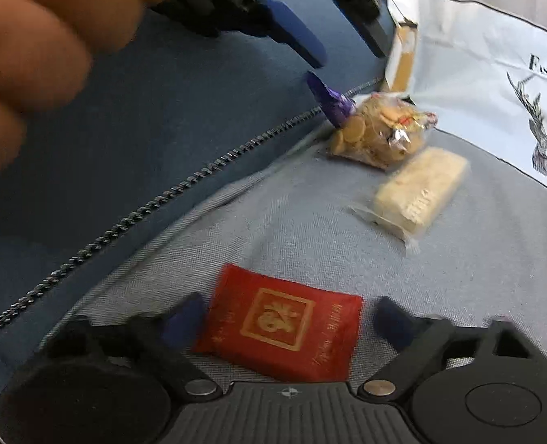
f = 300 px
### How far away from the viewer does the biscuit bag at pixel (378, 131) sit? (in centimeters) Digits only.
21.6

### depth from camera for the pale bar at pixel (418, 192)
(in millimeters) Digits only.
191

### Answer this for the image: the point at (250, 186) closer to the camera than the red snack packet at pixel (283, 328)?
No.

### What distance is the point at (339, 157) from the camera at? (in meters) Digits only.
0.269

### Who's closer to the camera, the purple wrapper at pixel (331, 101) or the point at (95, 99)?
point at (95, 99)

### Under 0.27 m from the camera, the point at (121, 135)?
Yes.

